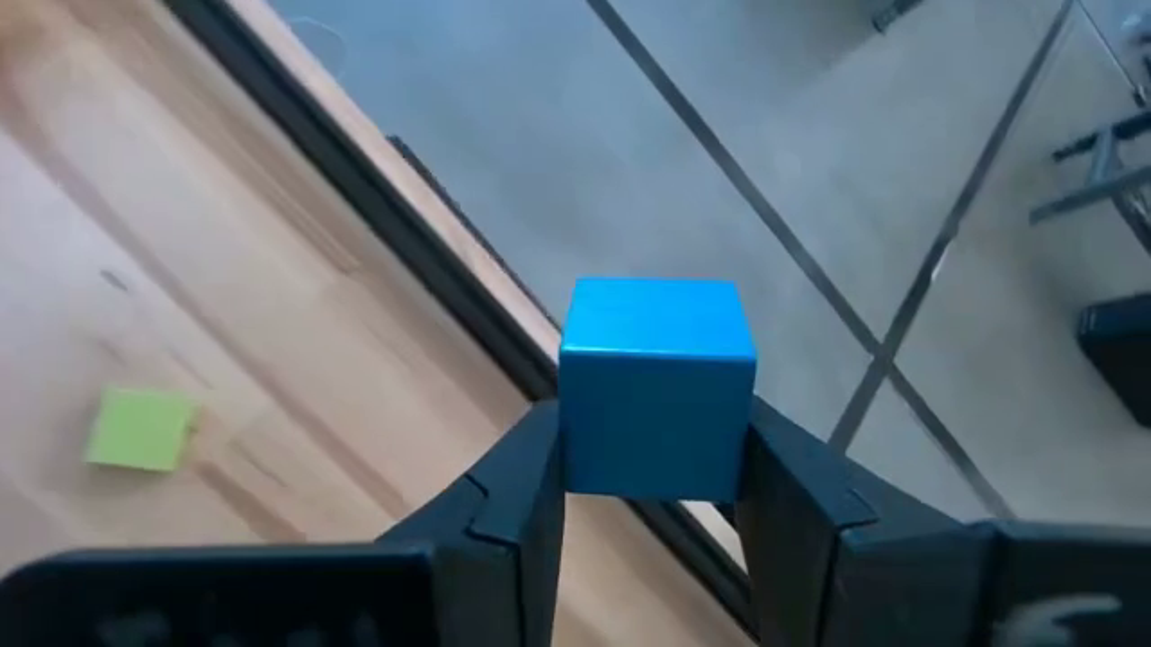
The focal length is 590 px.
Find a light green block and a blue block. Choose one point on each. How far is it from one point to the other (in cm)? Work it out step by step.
Light green block: at (141, 430), depth: about 24.2 cm
Blue block: at (657, 349), depth: about 8.8 cm
Difference across the image: about 20.1 cm
Depth difference = 24.2 - 8.8 = 15.4 cm
Total distance = sqrt(difference across the image^2 + depth difference^2) = sqrt(20.1^2 + 15.4^2) = 25.3 cm
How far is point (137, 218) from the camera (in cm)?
27.4
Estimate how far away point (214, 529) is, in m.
0.258
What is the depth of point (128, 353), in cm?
26.0
